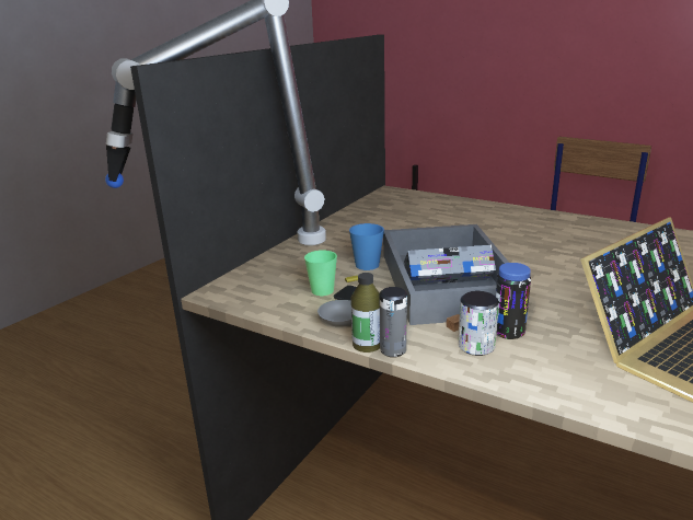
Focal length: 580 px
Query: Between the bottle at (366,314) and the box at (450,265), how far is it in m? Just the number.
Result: 0.32
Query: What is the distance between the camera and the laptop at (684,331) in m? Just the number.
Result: 1.17
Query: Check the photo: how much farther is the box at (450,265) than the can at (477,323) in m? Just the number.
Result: 0.25
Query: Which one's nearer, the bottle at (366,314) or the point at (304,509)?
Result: bottle at (366,314)
